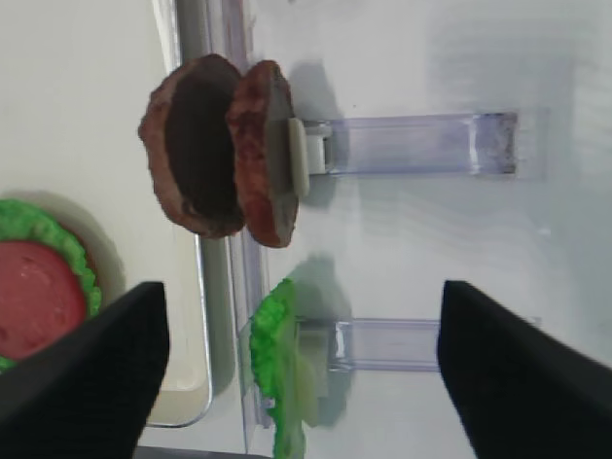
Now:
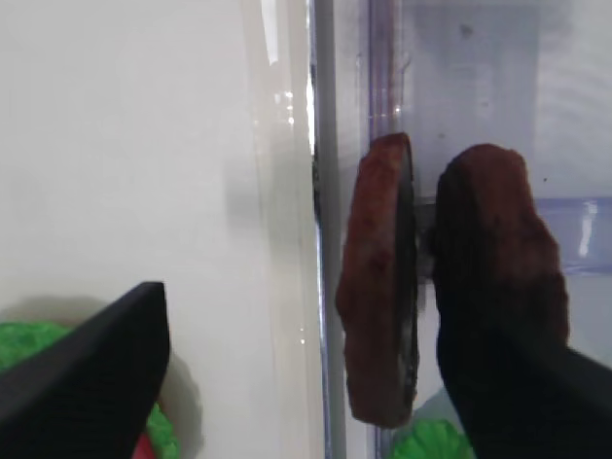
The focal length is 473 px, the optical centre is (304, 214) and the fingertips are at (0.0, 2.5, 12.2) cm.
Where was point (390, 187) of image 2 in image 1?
[181, 71]
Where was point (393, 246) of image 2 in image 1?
[170, 99]
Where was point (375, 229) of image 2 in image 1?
[162, 91]
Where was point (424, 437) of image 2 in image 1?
[278, 293]
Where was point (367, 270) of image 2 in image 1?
[153, 111]
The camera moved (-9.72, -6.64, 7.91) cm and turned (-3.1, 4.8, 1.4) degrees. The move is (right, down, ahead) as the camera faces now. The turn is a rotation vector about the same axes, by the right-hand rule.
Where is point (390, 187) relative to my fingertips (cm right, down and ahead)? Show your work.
In image 1: (181, 71)
Lens distortion: small
Corrected for the turn = (181, 71) rotated by (3.1, -4.8, -1.4) degrees = (131, 42)
Parallax in x = 131 - 390 = -259 px
Pixels from centre = 131 - 304 = -173 px
Depth = (focal length · move right - pixels from centre · move ahead) / parallax = (473 · (-9.72) - (-173) · 7.91) / (-259) = (-4597.56 - (-1368.43)) / (-259) = -3229.13 / (-259) = 12.5 cm
Right of the camera = (x - centre x) · depth / focal length = (390 - 304) · 12.5 / 473 = 2.3 cm
Down from the camera = (y - centre y) · depth / focal length = (187 - 214) · 12.5 / 473 = -0.7 cm
From the fingertips = (right, down, depth) - fingertips = (2.3, -0.7, 12.5) - (0.0, 2.5, 12.2) = (2.3, -3.2, 0.3) cm
Would the fingertips close on that exact spot? no
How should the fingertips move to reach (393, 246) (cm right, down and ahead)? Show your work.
In image 1: (170, 99)
Lens distortion: small
Corrected for the turn = (170, 99) rotated by (3.1, -4.8, -1.4) degrees = (120, 72)
Parallax in x = 120 - 393 = -273 px
Pixels from centre = 120 - 304 = -184 px
Depth = (focal length · move right - pixels from centre · move ahead) / parallax = (473 · (-9.72) - (-184) · 7.91) / (-273) = (-4597.56 - (-1455.44)) / (-273) = -3142.12 / (-273) = 11.5 cm
Right of the camera = (x - centre x) · depth / focal length = (393 - 304) · 11.5 / 473 = 2.2 cm
Down from the camera = (y - centre y) · depth / focal length = (246 - 214) · 11.5 / 473 = 0.8 cm
From the fingertips = (right, down, depth) - fingertips = (2.2, 0.8, 11.5) - (0.0, 2.5, 12.2) = (2.2, -1.7, -0.7) cm
Would the fingertips close on that exact spot? no
